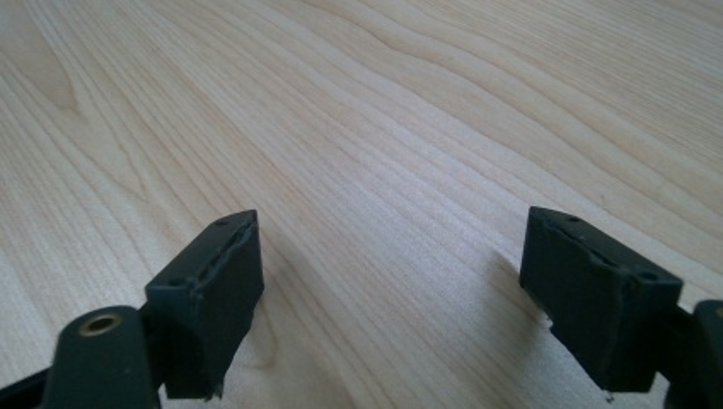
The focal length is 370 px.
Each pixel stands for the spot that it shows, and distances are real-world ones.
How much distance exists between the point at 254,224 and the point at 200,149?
56 millimetres

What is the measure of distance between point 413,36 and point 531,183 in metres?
0.079

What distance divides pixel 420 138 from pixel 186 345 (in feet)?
0.313

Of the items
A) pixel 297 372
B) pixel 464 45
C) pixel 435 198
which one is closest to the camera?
pixel 297 372

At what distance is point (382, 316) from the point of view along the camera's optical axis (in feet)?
0.327

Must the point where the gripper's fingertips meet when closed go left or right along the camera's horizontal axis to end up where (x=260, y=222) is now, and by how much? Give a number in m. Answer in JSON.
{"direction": "left", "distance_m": 0.040}

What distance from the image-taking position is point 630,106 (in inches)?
5.31

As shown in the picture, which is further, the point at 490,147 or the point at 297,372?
the point at 490,147

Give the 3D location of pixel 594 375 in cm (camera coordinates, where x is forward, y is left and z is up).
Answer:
(6.7, -4.3, -3.2)

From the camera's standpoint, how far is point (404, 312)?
10.0 centimetres

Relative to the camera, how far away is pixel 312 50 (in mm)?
149

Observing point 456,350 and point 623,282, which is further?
point 456,350

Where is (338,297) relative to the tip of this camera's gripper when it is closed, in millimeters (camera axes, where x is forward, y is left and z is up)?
(-10, 15, -19)

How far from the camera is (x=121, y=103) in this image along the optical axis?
13.6 centimetres

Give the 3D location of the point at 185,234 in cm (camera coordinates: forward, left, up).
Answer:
(11.1, 5.3, -0.9)

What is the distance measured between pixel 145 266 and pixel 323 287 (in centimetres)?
5.2

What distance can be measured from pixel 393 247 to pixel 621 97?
0.106 metres

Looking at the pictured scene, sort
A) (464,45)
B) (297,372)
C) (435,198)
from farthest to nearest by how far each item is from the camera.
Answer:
(464,45)
(435,198)
(297,372)

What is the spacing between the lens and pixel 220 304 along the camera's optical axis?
0.221 feet

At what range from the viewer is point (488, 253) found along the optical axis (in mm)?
108

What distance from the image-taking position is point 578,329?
0.071m

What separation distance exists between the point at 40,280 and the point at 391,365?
0.330 ft

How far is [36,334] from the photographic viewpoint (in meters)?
0.097

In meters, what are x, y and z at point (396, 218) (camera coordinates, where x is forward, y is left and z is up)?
(0.113, -0.011, -0.005)

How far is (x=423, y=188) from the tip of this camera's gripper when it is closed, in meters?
0.017

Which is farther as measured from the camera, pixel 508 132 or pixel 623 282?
pixel 508 132

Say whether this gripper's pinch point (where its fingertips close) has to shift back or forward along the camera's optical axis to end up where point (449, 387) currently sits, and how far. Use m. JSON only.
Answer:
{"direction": "back", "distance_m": 0.021}
